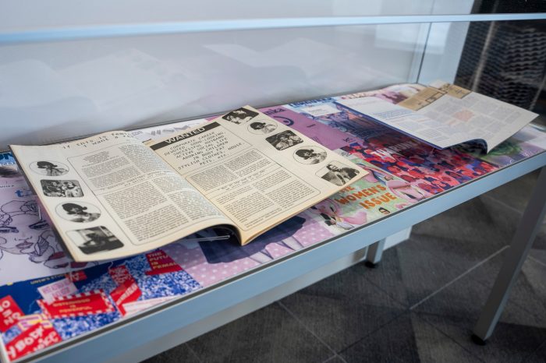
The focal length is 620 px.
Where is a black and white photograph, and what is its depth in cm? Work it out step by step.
Pixel: (94, 240)
Endpoints: (66, 234), (122, 244)
Size in the image = sqrt((122 - 66)^2 + (244 - 234)^2) = 57 px
Real size: about 5.4 cm
Depth = focal length * real size / size in the image = 620 * 5.4 / 57 = 58.7 cm
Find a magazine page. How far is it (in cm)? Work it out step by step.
Pixel: (113, 195)
Endpoints: (21, 167), (228, 222)
Size in the image = sqrt((228 - 21)^2 + (222 - 167)^2) = 214 px
Real size: about 22.7 cm
Depth = focal length * real size / size in the image = 620 * 22.7 / 214 = 65.8 cm
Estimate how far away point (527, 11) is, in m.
0.963
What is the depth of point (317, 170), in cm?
73.5
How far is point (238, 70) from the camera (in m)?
0.953
